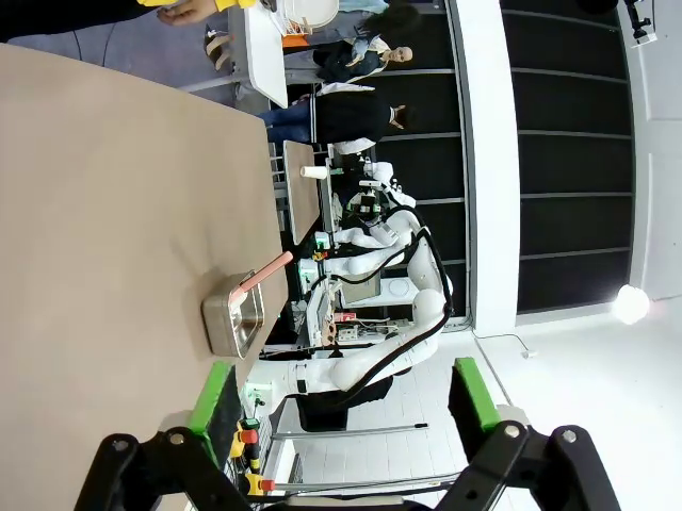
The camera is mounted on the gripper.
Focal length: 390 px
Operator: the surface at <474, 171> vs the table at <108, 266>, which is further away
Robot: The surface at <474, 171>.
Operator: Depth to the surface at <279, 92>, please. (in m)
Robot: 1.45 metres.
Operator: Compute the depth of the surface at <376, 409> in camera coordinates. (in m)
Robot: 3.76 metres.
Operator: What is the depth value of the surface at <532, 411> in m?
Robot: 3.29 metres.
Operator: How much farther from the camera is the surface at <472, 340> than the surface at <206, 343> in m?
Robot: 4.15 metres.
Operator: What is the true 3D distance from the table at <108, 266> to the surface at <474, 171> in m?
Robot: 4.55 metres.
